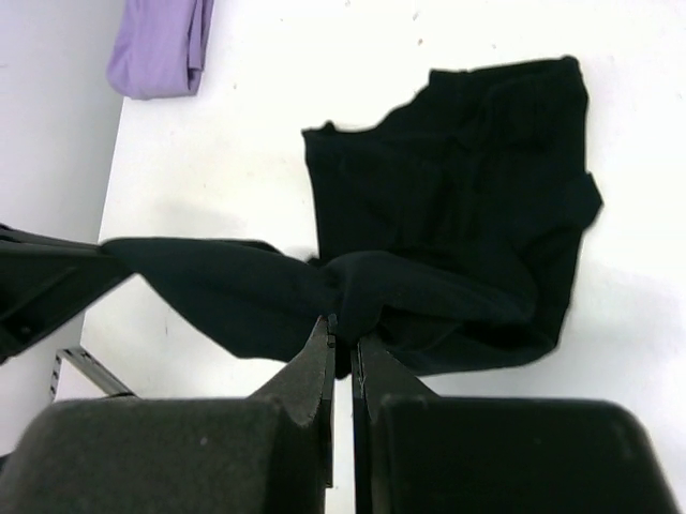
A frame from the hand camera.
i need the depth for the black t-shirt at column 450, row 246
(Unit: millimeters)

329 millimeters.

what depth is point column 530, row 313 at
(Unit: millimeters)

281 millimeters.

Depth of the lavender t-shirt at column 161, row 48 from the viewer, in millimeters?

583 millimeters.

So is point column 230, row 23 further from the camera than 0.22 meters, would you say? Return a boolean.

True

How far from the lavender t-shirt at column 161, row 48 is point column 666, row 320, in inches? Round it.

26 inches.

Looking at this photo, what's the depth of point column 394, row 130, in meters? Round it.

0.38 meters.

